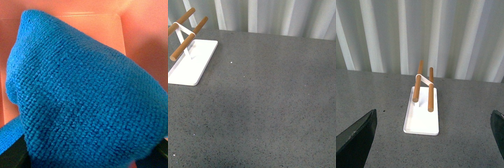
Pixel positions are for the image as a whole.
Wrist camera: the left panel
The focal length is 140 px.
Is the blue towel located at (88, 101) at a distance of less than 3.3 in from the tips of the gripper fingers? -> yes
